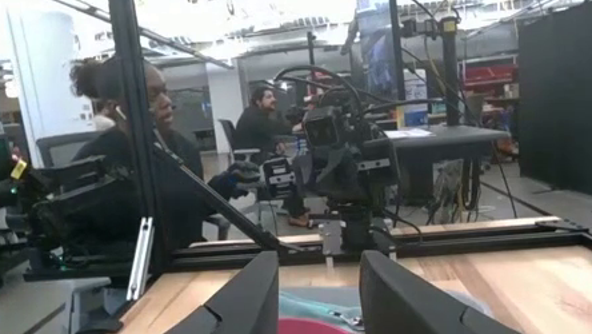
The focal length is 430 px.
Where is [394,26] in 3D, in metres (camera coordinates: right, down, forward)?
(0.406, -0.583, 1.858)

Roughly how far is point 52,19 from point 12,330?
286.0 cm

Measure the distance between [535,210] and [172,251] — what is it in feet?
12.211

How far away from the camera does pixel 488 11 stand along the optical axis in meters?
4.587

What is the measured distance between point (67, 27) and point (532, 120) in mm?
4717

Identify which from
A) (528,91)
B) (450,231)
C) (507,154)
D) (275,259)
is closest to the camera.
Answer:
(275,259)

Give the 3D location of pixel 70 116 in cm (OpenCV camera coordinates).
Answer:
(-216.5, -47.7, 407.3)

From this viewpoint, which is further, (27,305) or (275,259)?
(27,305)

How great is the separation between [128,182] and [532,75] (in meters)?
4.742

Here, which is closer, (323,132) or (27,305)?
(323,132)

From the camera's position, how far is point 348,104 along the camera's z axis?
0.667m

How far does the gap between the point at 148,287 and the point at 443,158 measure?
0.893m

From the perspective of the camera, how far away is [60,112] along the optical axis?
13.187ft

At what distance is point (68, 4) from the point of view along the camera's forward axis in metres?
4.175

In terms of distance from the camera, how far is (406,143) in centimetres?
123.0

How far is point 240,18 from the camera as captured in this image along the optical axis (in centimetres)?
470.0

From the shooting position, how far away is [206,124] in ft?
16.545

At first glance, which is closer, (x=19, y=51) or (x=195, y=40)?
(x=19, y=51)

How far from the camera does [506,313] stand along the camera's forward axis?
53.2 centimetres

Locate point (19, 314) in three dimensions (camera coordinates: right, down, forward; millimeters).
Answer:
(-1791, 952, 2651)

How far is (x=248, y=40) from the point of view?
187.45 inches

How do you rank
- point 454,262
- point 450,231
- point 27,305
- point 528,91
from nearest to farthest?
point 454,262
point 450,231
point 27,305
point 528,91

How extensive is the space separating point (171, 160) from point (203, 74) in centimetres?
440.9
